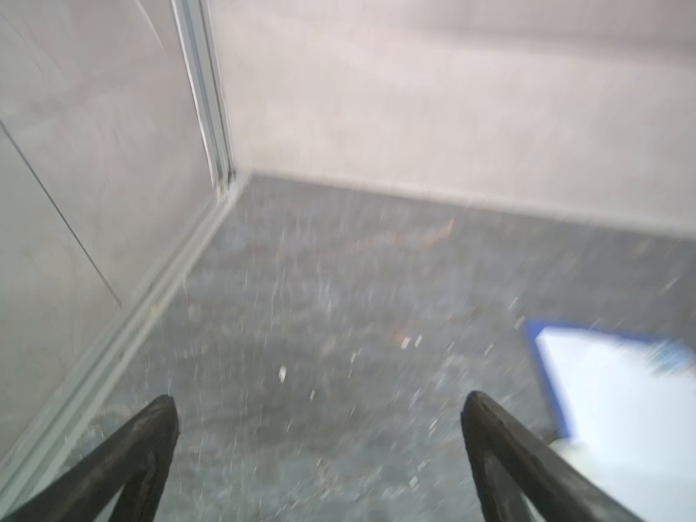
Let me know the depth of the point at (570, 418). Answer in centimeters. 28.7cm.
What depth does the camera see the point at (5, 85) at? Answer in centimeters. 19.5cm.
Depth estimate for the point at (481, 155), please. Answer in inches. 19.0in.
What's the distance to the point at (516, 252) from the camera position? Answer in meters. 0.431m.
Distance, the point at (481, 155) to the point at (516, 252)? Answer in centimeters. 15.6cm.
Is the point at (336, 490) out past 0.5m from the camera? No.
